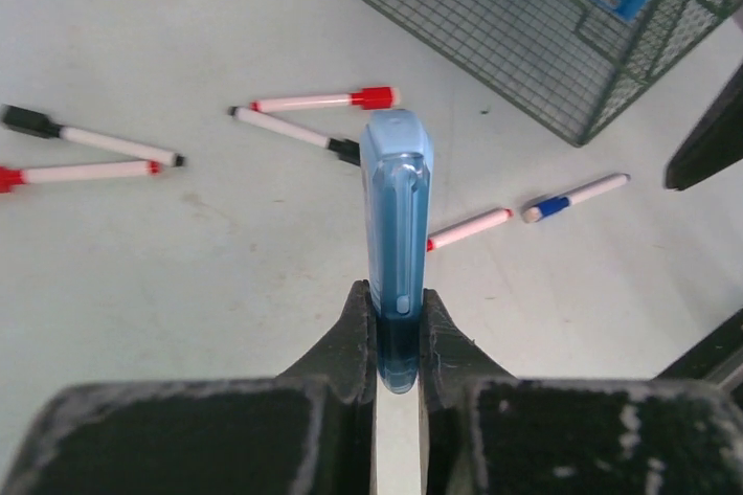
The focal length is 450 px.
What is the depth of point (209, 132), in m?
0.314
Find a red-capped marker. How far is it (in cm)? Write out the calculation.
Location: (374, 97)
Edge pixels: (252, 101), (400, 97)
Span in the image = √((400 - 252)² + (101 - 97)²) = 148 px
Real span ≈ 11.0 cm
Depth = focal length × real span / span in the image = 450 × 11.0 / 148 = 33.4 cm
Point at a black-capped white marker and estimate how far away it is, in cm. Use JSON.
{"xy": [31, 122], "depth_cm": 27.5}
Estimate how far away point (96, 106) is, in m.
0.300
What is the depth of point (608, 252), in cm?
36.6
